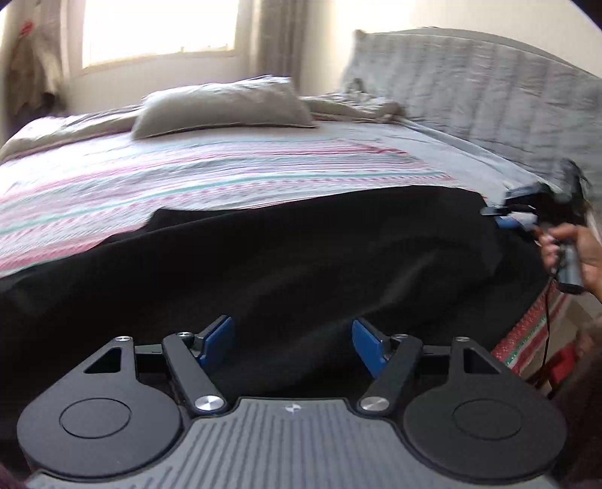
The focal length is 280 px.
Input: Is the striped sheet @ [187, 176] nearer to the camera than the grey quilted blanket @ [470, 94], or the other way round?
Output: The striped sheet.
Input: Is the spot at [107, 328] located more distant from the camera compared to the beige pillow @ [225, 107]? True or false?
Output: False.
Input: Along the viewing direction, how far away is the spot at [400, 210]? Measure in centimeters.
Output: Approx. 39.3 centimeters.
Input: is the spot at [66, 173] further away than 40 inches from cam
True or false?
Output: False.
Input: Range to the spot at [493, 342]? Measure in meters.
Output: Approx. 0.195 meters.
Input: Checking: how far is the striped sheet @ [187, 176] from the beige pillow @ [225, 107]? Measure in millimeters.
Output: Approx. 518 millimeters.
